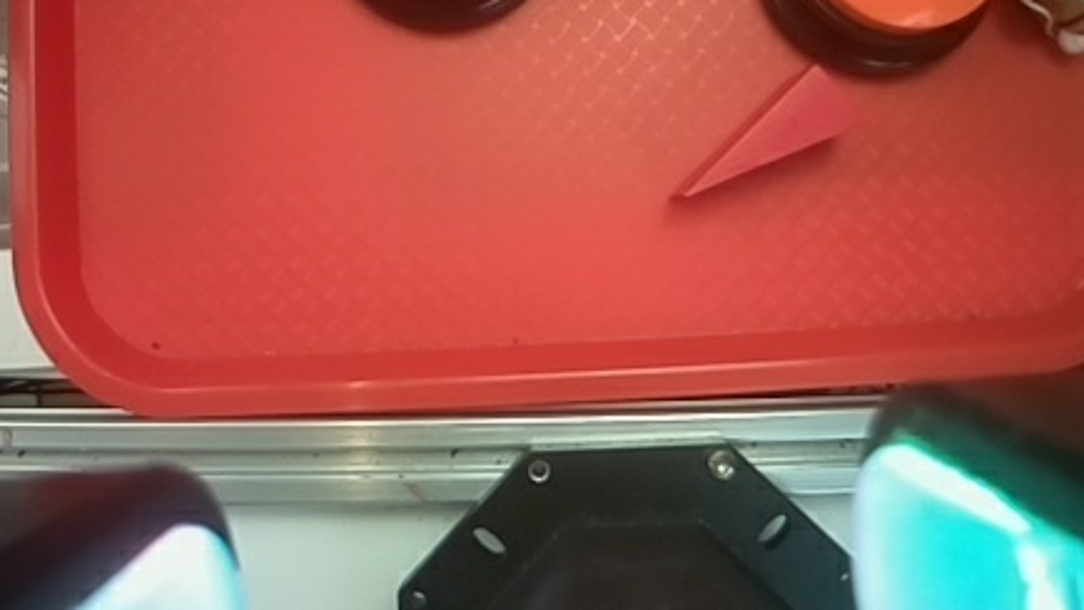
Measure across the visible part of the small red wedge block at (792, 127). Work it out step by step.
Physical size ≈ 5.3 cm
Edge pixels: (720, 186), (846, 84)
Apparent size = √((846 - 720)² + (186 - 84)²) = 162 px
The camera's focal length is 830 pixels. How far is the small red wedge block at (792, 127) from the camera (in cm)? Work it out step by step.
Distance = focal length × physical size / apparent size = 830 × 5.3 / 162 = 27.2 cm
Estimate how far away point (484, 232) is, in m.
0.295
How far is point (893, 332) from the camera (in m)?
0.293
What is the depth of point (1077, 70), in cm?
30.1
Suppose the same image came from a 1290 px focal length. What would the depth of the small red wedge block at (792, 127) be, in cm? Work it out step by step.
Distance = focal length × physical size / apparent size = 1290 × 5.3 / 162 = 42.2 cm
